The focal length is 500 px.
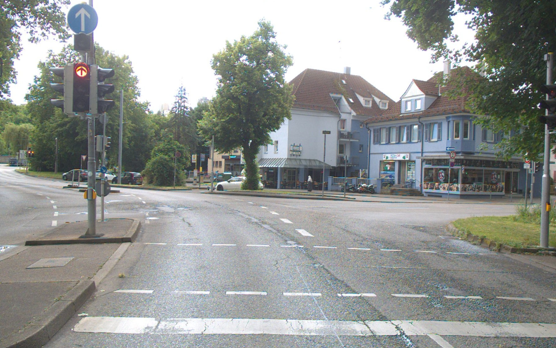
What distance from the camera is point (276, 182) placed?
59309mm

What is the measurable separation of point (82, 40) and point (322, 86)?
177ft

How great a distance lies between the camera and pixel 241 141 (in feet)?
124

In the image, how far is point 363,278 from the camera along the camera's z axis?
23.8ft

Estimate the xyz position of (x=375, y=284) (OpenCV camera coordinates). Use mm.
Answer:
(1355, 1472, 6968)

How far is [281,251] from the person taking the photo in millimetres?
9489

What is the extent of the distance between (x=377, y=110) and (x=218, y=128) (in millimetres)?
31062

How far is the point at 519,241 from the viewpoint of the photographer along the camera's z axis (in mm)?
10909

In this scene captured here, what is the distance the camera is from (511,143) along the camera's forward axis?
1439 centimetres

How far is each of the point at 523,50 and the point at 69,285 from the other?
44.2 feet

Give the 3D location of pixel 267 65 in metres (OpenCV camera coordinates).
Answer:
(-0.78, -7.43, 35.81)

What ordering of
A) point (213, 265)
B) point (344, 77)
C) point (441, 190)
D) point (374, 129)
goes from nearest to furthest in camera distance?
1. point (213, 265)
2. point (441, 190)
3. point (374, 129)
4. point (344, 77)

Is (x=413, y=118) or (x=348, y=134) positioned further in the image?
(x=348, y=134)

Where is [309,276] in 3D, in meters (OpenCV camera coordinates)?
(0.47, 1.43, 7.33)

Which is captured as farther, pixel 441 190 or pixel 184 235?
pixel 441 190

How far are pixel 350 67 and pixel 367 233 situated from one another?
184ft

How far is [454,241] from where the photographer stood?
12451 millimetres

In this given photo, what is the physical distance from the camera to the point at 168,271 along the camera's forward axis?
7497 millimetres

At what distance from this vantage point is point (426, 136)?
154 ft

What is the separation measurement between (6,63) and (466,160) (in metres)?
36.3

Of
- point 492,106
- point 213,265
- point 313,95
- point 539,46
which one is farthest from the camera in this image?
point 313,95

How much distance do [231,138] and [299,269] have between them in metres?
29.6

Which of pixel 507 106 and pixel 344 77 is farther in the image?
pixel 344 77
